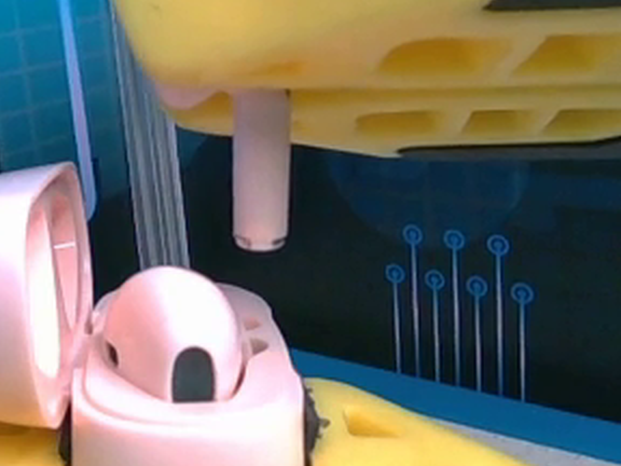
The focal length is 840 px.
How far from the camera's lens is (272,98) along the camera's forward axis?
8.6 centimetres

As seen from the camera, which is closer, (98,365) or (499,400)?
(98,365)

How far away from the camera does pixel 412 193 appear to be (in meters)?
0.746

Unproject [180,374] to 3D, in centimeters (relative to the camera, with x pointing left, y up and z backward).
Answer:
(1.1, -1.1, -6.8)

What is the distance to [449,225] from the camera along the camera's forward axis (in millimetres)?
740

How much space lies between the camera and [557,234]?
697mm

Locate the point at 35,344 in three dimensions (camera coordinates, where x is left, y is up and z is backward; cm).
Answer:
(2.2, -0.9, -6.8)

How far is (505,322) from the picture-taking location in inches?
29.33

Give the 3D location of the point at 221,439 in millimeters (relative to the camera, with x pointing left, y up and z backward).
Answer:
(7, -15, -65)

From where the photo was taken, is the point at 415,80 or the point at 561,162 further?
the point at 561,162

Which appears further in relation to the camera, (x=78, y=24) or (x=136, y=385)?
(x=78, y=24)

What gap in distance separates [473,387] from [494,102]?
0.712 m

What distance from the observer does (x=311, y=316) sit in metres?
0.844

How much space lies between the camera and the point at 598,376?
72.2 centimetres

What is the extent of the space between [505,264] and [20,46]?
454mm

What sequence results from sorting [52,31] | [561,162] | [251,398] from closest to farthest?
[251,398] → [561,162] → [52,31]

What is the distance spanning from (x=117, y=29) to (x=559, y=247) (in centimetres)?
45.1

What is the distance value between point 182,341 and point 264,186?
0.029 meters

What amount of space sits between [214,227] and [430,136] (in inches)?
30.30

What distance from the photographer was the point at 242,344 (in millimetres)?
76

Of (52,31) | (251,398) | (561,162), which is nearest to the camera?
(251,398)

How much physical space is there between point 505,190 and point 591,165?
6.9 centimetres

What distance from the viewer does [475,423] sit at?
0.724 metres
